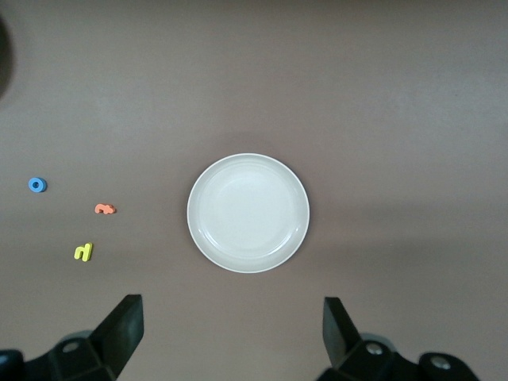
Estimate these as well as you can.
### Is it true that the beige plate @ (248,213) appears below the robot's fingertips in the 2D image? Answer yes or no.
No.

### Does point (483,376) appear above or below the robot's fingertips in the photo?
Below.

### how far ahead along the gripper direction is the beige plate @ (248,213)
35.5 centimetres.

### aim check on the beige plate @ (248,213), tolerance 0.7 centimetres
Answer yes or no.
No.

